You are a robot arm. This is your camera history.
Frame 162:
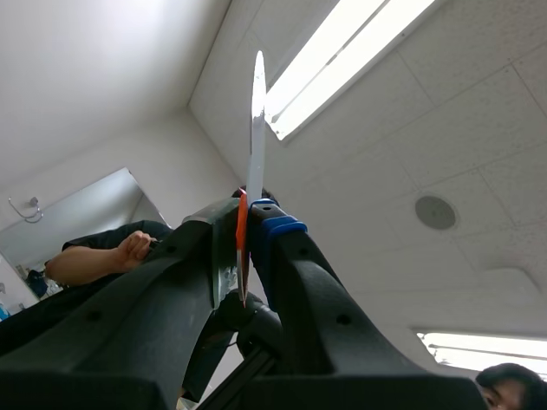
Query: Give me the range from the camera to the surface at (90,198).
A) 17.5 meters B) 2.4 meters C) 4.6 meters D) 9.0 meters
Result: B
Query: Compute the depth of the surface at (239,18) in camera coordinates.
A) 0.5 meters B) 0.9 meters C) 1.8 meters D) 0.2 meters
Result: C
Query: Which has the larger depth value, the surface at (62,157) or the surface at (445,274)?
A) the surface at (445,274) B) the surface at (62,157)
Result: B
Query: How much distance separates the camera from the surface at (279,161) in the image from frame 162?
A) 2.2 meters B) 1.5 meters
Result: A
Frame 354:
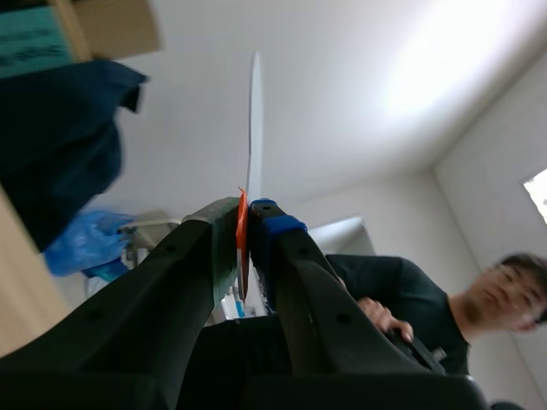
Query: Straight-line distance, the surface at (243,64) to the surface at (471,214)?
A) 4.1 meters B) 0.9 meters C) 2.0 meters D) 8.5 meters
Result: C
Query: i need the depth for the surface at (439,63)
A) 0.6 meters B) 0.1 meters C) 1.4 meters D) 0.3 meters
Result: C
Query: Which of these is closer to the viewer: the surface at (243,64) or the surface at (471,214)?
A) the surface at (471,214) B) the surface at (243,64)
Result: B
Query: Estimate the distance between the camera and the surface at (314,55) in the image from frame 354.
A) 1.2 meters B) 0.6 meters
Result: A
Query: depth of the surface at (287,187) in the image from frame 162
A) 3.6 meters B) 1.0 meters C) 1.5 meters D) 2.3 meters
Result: D
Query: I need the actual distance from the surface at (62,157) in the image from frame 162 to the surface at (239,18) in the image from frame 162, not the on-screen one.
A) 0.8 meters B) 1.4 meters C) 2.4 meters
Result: B
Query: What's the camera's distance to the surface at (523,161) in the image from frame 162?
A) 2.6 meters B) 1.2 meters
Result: B
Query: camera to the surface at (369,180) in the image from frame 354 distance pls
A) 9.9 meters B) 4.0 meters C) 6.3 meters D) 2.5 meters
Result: D
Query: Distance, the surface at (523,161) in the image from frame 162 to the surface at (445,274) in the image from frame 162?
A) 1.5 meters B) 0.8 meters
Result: B
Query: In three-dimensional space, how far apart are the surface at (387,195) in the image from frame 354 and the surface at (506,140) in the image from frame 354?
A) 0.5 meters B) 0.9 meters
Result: B
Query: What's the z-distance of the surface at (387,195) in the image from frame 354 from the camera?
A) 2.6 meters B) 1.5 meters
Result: A
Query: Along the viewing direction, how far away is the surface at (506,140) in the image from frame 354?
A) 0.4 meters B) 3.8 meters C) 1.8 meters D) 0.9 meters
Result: C
